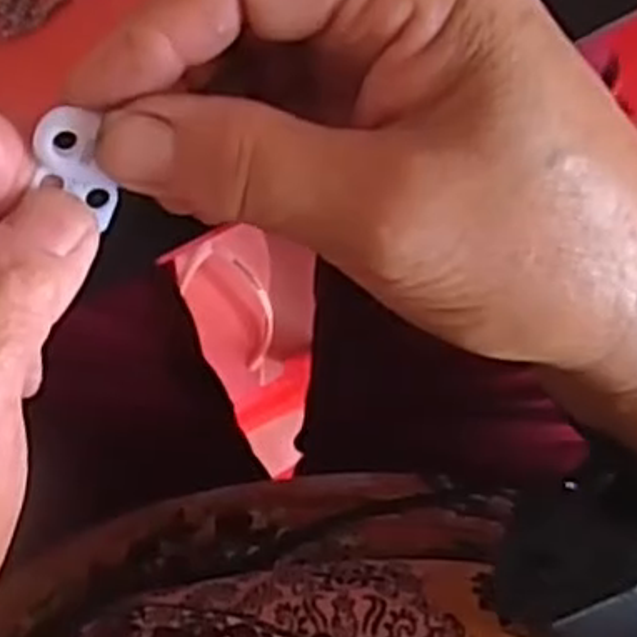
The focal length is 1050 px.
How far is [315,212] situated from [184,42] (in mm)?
41

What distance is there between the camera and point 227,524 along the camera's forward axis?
1.202 feet

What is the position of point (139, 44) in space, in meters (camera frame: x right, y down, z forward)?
(-0.034, -0.052, 0.194)

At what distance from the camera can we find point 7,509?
0.20 metres

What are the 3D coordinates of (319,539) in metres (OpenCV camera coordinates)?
(-0.001, 0.075, 0.361)

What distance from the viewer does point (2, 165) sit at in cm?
20.3

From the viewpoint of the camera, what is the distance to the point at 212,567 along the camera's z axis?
357 mm

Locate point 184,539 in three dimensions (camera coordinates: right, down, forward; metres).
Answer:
(-0.047, 0.077, 0.366)

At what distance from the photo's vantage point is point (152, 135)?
20.1cm

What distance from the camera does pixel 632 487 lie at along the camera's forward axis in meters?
0.24

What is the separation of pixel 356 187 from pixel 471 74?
0.03m

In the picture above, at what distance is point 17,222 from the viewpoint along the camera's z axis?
0.669 ft

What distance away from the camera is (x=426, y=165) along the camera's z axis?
0.19m

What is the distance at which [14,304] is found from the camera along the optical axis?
0.621ft

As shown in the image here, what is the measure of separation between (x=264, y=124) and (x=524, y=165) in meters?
0.05

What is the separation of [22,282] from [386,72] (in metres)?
0.08
